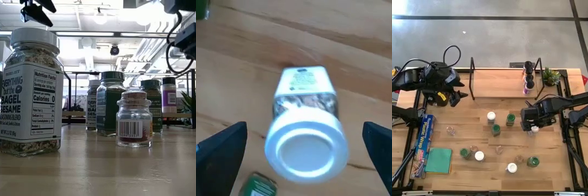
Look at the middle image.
Determine whether the white-lidded jar at (303, 125) is narrower than 6 centimetres.
Yes.
What's the camera depth reading for the white-lidded jar at (303, 125)? Reply in plain English.
Along the camera's viewing axis, the white-lidded jar at (303, 125) is 9.0 centimetres out.
